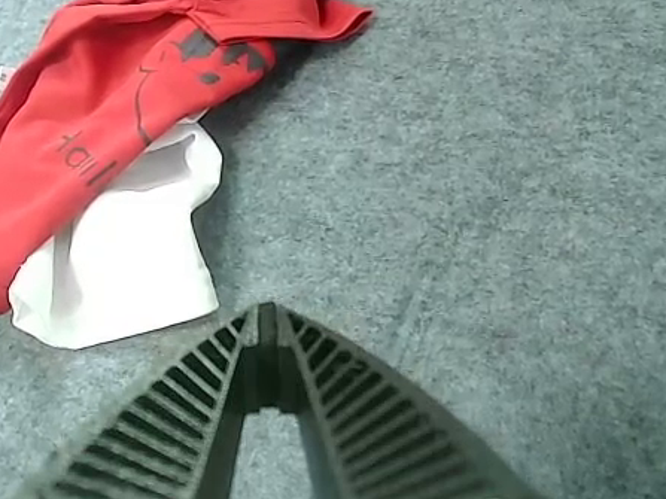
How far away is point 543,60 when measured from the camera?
36.3 centimetres

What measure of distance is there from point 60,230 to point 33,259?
1.8cm

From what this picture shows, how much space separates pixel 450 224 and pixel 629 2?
17.6 centimetres

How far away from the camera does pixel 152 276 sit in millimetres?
311

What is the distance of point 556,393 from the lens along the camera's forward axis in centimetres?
27.7

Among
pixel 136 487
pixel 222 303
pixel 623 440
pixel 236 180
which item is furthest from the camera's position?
pixel 236 180

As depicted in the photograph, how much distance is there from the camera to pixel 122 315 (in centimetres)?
31.3

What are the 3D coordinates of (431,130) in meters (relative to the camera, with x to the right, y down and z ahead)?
(0.052, -0.063, 0.352)

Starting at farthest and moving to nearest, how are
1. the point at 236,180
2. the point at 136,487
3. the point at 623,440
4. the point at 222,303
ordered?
1. the point at 236,180
2. the point at 222,303
3. the point at 623,440
4. the point at 136,487

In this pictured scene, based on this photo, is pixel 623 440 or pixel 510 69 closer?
pixel 623 440

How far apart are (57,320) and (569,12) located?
0.317 meters

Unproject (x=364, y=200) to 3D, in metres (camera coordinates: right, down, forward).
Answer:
(0.016, -0.025, 0.336)

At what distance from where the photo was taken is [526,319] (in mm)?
294

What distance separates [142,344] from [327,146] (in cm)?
13.8

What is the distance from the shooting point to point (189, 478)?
0.285 ft

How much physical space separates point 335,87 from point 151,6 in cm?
11.4

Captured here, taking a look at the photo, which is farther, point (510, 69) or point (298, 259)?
point (510, 69)

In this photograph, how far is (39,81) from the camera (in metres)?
0.367

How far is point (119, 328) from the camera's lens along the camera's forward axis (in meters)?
0.314

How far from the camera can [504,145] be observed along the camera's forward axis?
0.340 metres

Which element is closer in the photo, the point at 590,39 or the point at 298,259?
the point at 298,259

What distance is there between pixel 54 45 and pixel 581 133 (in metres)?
0.285

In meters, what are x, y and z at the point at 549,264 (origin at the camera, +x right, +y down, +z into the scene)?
(0.097, 0.006, 0.305)
